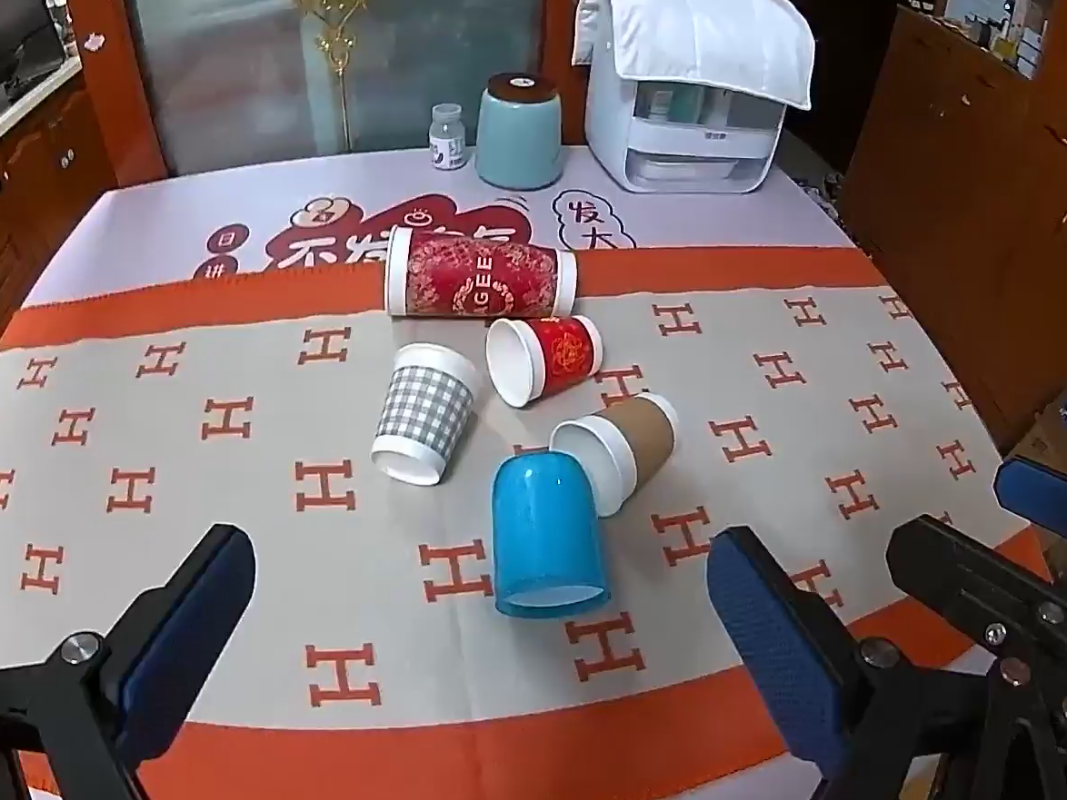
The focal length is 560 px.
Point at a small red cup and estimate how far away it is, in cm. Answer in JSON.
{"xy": [540, 356], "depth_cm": 42.3}
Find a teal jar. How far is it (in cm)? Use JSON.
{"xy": [520, 114], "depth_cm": 61.9}
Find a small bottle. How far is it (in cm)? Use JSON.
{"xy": [449, 135], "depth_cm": 69.9}
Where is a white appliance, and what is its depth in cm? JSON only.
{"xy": [732, 41], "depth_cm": 52.5}
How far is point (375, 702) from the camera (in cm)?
30.5
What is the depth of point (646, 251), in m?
0.612
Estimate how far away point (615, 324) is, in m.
0.532
